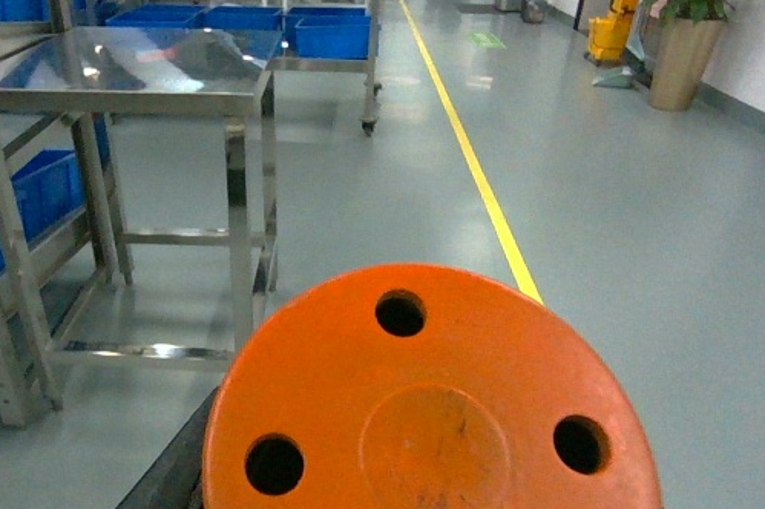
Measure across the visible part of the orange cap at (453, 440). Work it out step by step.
Physical span ≈ 4.7 cm
Edge pixels: (204, 440), (647, 440)
Apparent span = 647 − 204 = 443 px
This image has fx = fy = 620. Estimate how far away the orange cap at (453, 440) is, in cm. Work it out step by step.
Distance = focal length × physical span ÷ apparent span = 620 × 4.7 ÷ 443 = 6.6 cm
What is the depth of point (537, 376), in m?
0.067
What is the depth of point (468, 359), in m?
0.067
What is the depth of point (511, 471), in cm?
6.4
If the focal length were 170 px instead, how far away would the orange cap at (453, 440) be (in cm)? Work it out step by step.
Distance = focal length × physical span ÷ apparent span = 170 × 4.7 ÷ 443 = 1.8 cm
